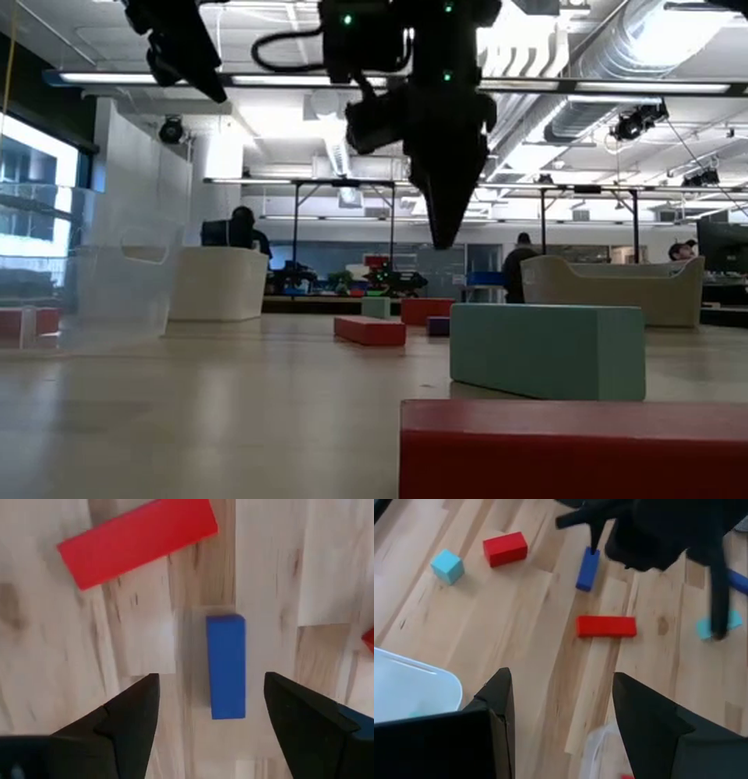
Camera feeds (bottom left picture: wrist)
how much do we shift the wrist sideways to center the fingers on the long red block at (138, 539)
A rough figure will do. Don't use digits.
Answer: Left four centimetres.
Can you see if the purple-blue block at (225, 665) is left of the fingertips? Answer yes or no.
Answer: No.
Project the fingertip-to-long red block at (138, 539) vector onto the approach axis: how long is it? A rough figure will do. Don't use digits.
Answer: Six centimetres.
How far do you have to raise or lower the gripper, in its own frame, to point straight at the long red block at (138, 539)? A rough figure will do. Don't use digits.
Answer: Up six centimetres.
I need the approach-axis distance from the fingertips to the purple-blue block at (225, 665). A rough figure will do. Don't use digits.
Answer: Six centimetres.
